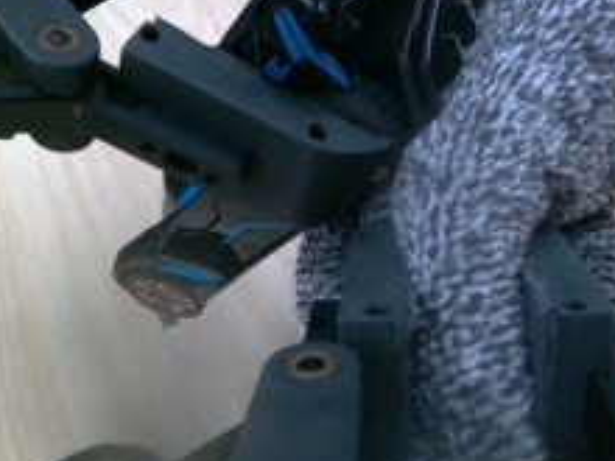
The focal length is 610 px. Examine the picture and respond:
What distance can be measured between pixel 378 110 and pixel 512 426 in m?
0.06

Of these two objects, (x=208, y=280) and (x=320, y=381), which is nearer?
(x=320, y=381)

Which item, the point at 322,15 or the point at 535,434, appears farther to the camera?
the point at 322,15

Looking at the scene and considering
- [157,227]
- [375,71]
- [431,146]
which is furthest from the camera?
[157,227]

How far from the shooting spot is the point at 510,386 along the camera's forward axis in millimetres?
79

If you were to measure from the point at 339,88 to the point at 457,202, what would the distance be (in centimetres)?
3.7

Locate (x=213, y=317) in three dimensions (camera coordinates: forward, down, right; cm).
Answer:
(25.9, 3.6, -3.7)

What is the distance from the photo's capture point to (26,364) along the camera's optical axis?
28.1 cm

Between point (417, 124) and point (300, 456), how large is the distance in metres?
0.06

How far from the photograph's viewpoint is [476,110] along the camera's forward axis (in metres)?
0.09

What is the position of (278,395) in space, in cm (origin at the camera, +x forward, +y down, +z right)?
(6.8, 1.8, -0.3)

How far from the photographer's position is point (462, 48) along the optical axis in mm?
95

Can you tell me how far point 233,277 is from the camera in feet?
0.51

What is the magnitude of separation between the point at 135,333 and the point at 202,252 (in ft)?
0.43

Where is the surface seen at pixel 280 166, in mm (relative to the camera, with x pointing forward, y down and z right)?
(92, -10, -4)

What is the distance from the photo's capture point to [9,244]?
33.7 cm

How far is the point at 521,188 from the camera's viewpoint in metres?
0.09

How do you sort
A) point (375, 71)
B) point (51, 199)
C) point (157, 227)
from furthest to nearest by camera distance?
1. point (51, 199)
2. point (157, 227)
3. point (375, 71)

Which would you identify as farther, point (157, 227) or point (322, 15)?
point (157, 227)

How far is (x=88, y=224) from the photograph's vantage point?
324 millimetres

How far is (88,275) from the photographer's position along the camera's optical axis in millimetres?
302

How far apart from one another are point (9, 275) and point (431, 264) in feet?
0.94

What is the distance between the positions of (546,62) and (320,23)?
0.04 m
